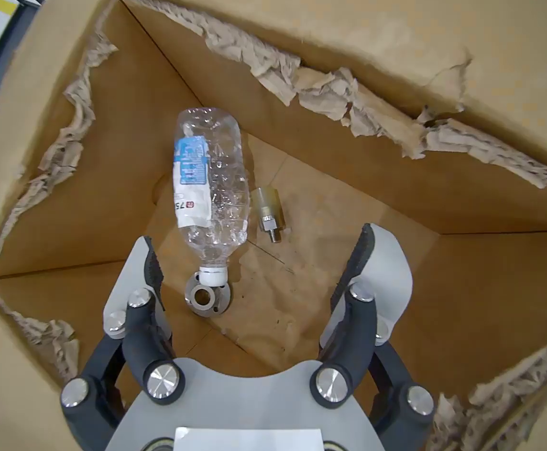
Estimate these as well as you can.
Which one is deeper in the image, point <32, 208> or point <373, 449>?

point <32, 208>

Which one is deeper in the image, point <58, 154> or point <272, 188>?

point <272, 188>

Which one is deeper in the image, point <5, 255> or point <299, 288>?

point <299, 288>

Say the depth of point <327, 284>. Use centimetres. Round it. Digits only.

26

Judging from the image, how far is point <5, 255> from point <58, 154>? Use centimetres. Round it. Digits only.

9

